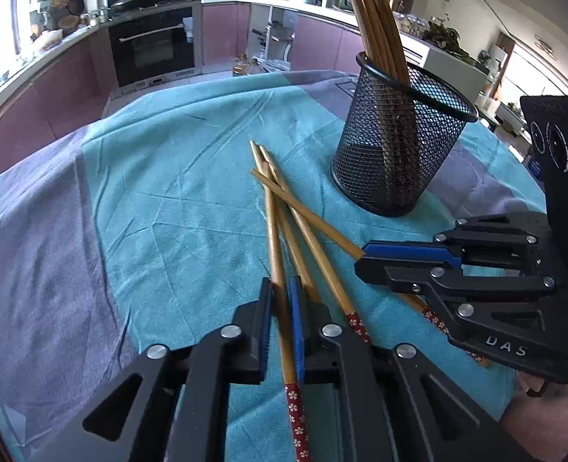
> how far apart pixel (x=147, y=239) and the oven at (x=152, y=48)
Best guess: 2266 millimetres.
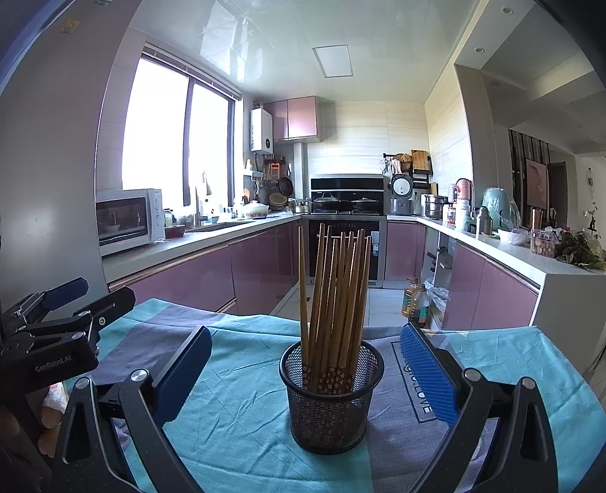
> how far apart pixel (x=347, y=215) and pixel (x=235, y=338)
Best guess: 2133 millimetres.
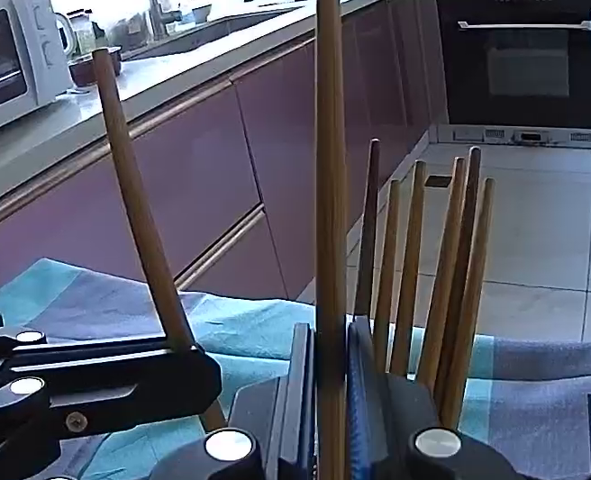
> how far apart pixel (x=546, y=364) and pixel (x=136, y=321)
Best guess: 336 millimetres.
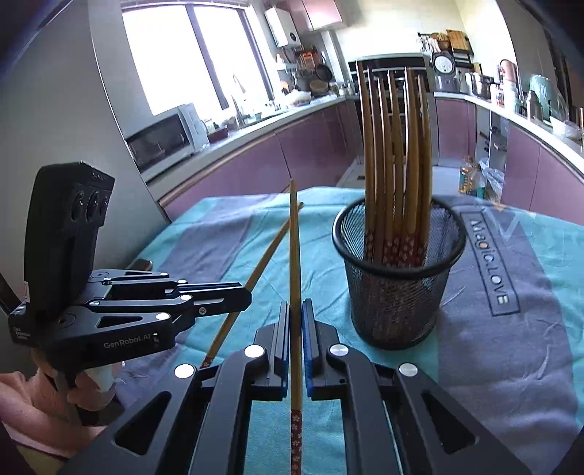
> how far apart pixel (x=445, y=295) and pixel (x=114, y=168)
Best guess: 665 millimetres.
